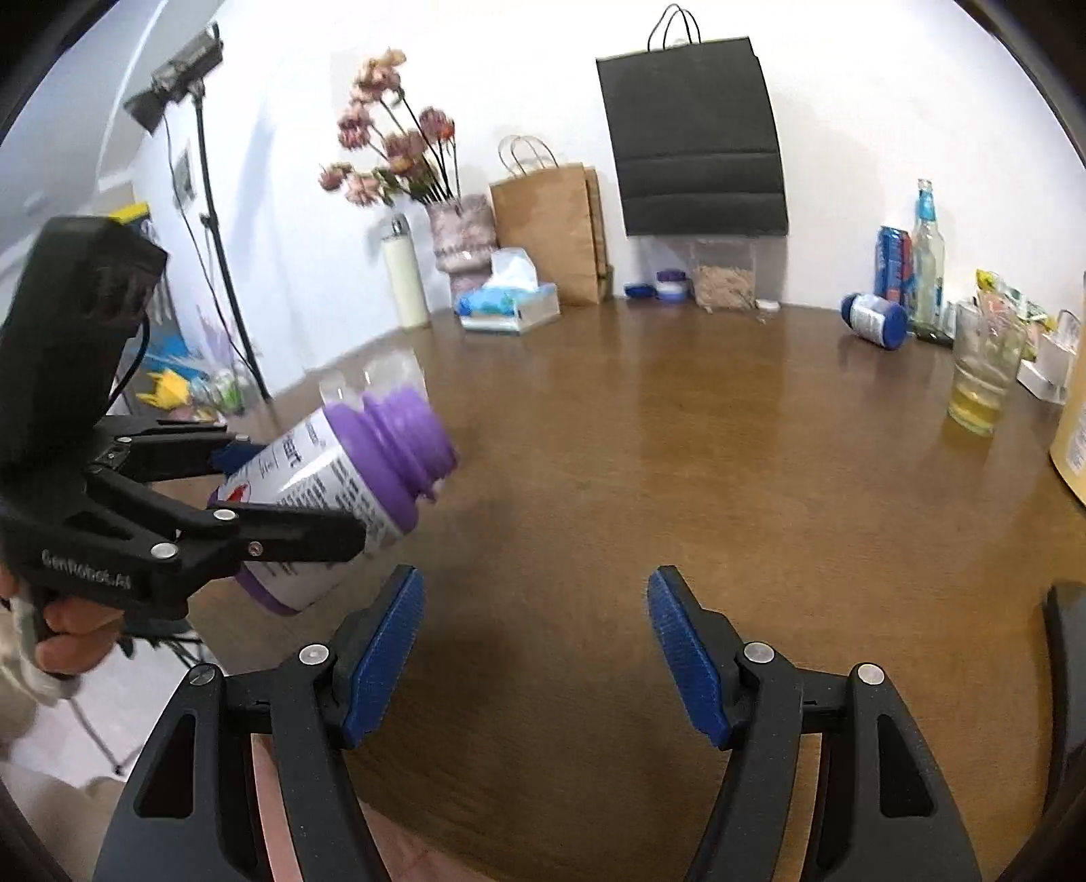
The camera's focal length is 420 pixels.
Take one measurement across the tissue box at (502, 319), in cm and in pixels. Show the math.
True size ≈ 14.1 cm
Edge pixels: (473, 330), (557, 299)
Size in the image = sqrt((557 - 473)^2 + (330 - 299)^2) = 90 px
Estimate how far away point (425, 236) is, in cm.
81.9
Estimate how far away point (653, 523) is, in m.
0.222
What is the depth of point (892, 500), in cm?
19.1
